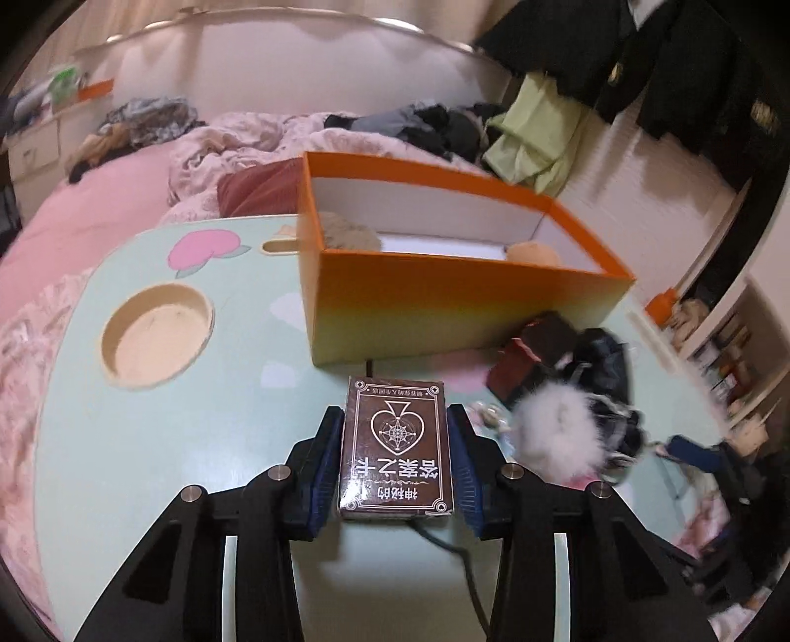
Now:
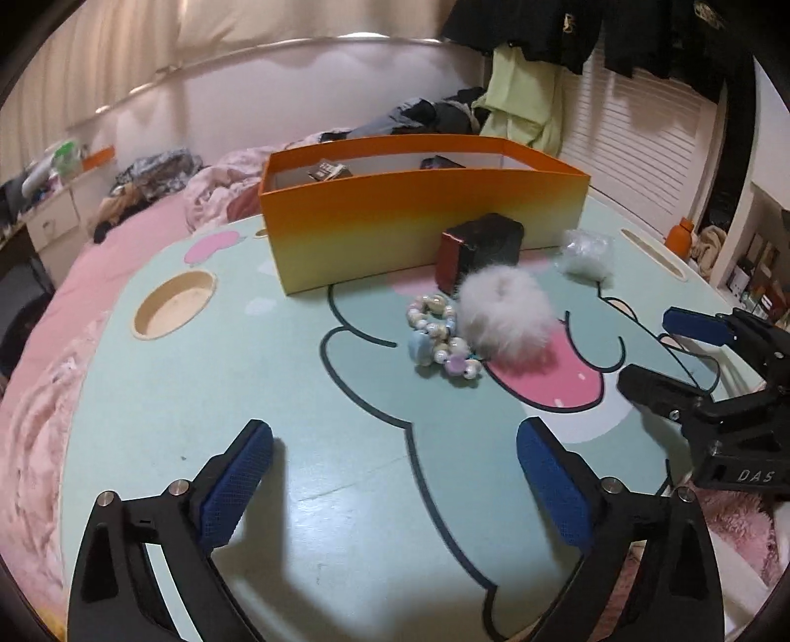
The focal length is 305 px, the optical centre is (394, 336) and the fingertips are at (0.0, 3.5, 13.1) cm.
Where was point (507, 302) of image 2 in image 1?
[566, 434]
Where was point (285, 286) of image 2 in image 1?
[315, 354]
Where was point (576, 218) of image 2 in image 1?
[607, 312]
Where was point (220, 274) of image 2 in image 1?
[219, 303]
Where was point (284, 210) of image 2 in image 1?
[348, 279]
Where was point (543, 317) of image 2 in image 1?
[592, 454]
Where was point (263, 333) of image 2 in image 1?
[288, 421]
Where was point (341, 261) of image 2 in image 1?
[389, 339]
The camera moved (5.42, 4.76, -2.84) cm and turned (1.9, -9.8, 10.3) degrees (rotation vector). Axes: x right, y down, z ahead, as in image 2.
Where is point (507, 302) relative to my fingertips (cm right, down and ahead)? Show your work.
In image 1: (566, 434)
Lens distortion: too large to triangulate
Depth by eye ~ 12.7 cm
Right of the camera ~ 5.0 cm
Down from the camera ~ -1.5 cm
From the fingertips = (right, down, depth) - fingertips = (5.0, -1.5, 12.7) - (0.0, 3.5, 13.1) = (5.0, -5.0, -0.4) cm
Between the fingers? no
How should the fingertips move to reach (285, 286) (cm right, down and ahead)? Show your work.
In image 1: (315, 354)
Lens distortion: small
Without the rotation = (315, 354) rotated by (-1.9, 9.8, -10.3) degrees = (374, 372)
Parallax in x = 374 - 285 = 89 px
Pixels from centre = 374 - 394 = -20 px
Depth = (focal length * move right - pixels from centre * move ahead) / parallax = (305 * 5.42 - (-20) * (-2.84)) / 89 = (1653.1 - 56.8) / 89 = 1596.3 / 89 = 17.9 cm
Right of the camera ~ -6.8 cm
Down from the camera ~ -3.1 cm
From the fingertips = (right, down, depth) - fingertips = (-6.8, -3.1, 17.9) - (0.0, 3.5, 13.1) = (-6.8, -6.6, 4.8) cm
Between the fingers? no
